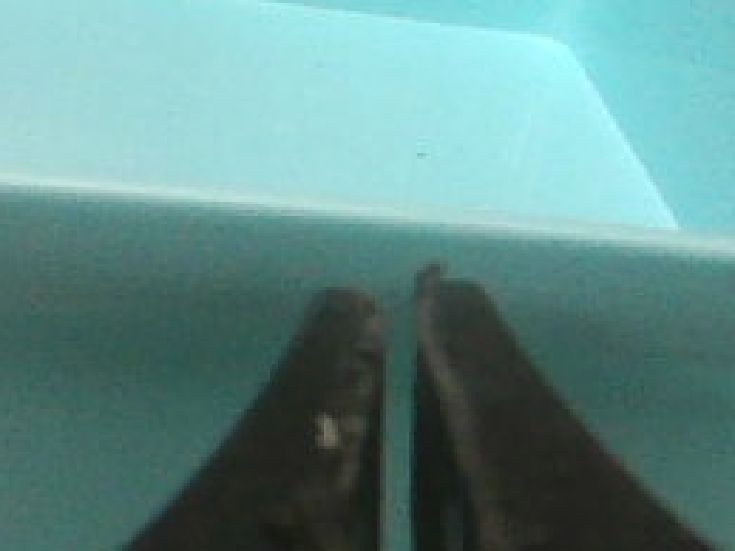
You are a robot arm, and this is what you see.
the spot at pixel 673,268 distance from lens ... 5.8 inches
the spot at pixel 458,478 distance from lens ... 3.3 inches
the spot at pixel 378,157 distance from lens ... 14.3 inches
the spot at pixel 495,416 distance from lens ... 3.6 inches
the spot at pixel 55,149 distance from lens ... 13.3 inches
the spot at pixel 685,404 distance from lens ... 6.2 inches
